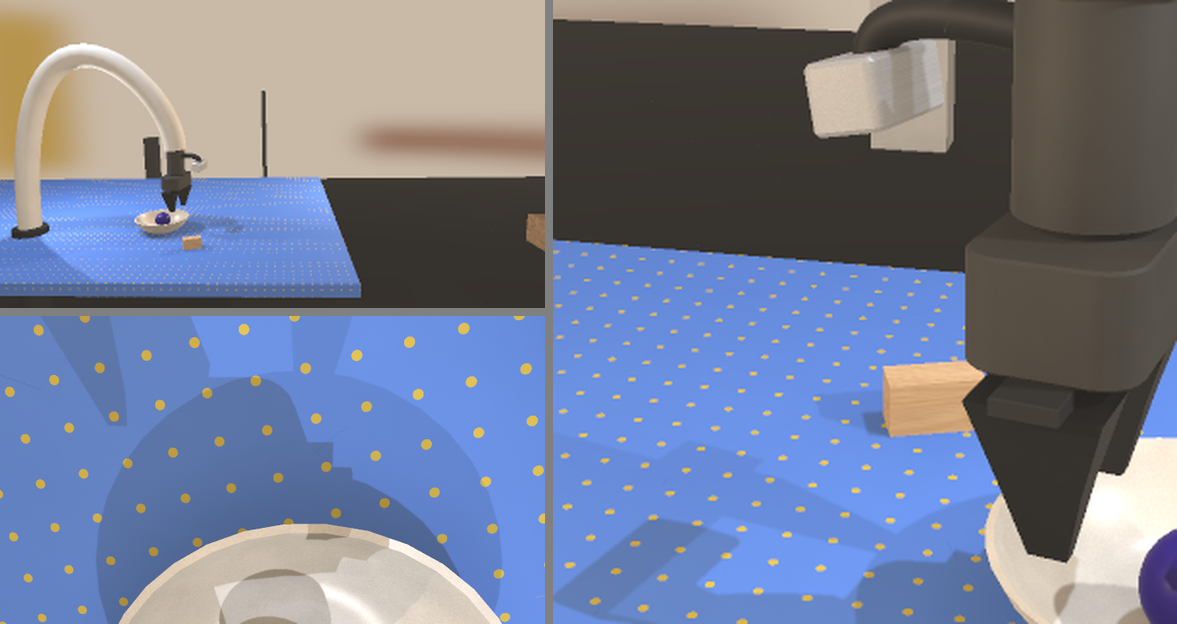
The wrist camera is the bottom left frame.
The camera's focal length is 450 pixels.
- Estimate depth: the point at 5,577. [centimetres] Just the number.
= 18.3
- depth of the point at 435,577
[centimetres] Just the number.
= 14.8
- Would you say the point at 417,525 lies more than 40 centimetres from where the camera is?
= no
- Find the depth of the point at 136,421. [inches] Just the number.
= 6.7
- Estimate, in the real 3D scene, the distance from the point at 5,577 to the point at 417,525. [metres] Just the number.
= 0.172
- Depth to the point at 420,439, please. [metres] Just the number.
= 0.172
